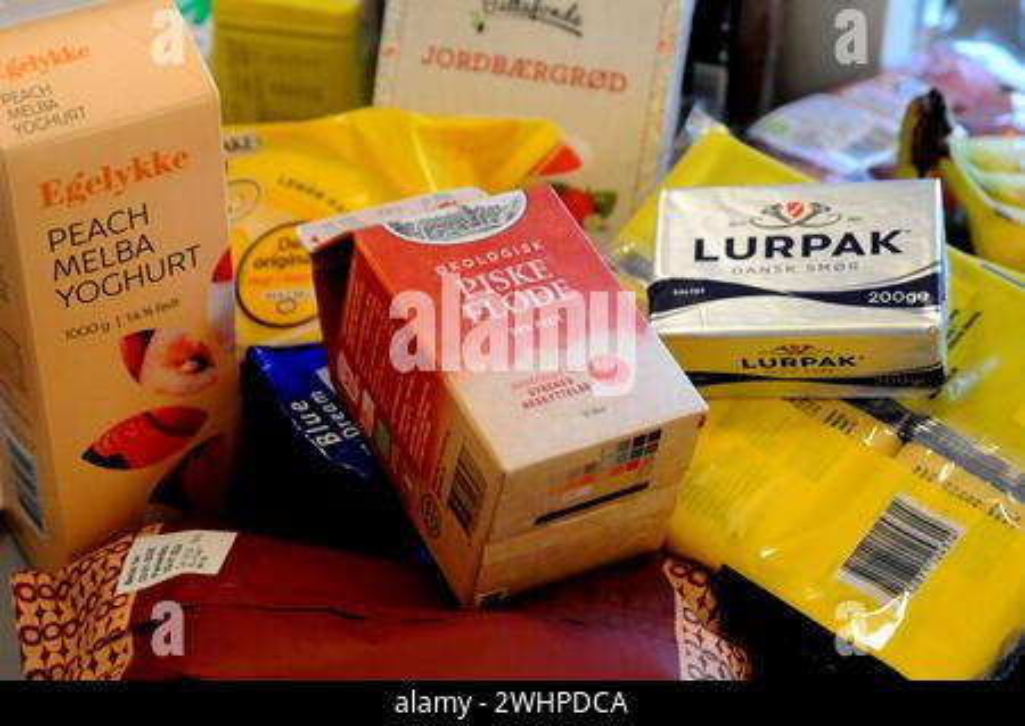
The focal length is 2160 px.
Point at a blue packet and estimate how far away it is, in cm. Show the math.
Position in the image: (313, 463)
Edges: (247, 353), (372, 554)
Span in the image = sqrt((372 - 247)**2 + (554 - 353)**2) = 237 px
Physical span ~ 8.1 cm
Distance = focal length * physical span / span in the image = 2160 * 8.1 / 237 = 73.8 cm
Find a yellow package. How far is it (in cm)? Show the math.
Position in the image: (347, 185)
Edges: (233, 251), (547, 121)
Span in the image = sqrt((547 - 233)**2 + (251 - 121)**2) = 340 px
Physical span ~ 13.2 cm
Distance = focal length * physical span / span in the image = 2160 * 13.2 / 340 = 83.9 cm
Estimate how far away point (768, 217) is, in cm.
74.8
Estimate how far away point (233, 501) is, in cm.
77.0
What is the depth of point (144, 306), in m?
0.684
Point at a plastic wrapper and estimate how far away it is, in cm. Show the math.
Position in the image: (349, 617)
Edges: (14, 604), (745, 658)
Span in the image = sqrt((745 - 14)**2 + (658 - 604)**2) = 733 px
Physical span ~ 22.2 cm
Distance = focal length * physical span / span in the image = 2160 * 22.2 / 733 = 65.4 cm
